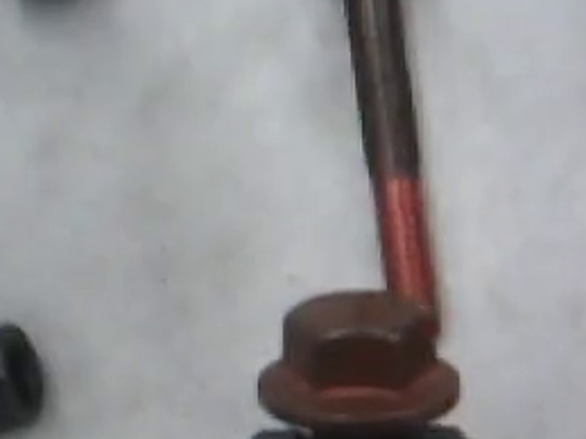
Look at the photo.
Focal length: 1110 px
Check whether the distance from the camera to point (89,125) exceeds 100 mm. Yep.
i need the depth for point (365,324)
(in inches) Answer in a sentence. Point (365,324) lies at roughly 4.0 in from the camera.
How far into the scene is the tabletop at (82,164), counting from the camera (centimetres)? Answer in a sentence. Seen from the camera, the tabletop at (82,164) lies at a depth of 20.7 cm.
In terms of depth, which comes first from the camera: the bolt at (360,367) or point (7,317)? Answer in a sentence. In the comparison between the bolt at (360,367) and point (7,317), the closer to the camera is the bolt at (360,367).
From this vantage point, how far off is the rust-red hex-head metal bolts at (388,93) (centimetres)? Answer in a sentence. The estimated depth of the rust-red hex-head metal bolts at (388,93) from the camera is 19.0 cm.
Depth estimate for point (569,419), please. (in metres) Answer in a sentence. Point (569,419) sits 0.193 m from the camera.
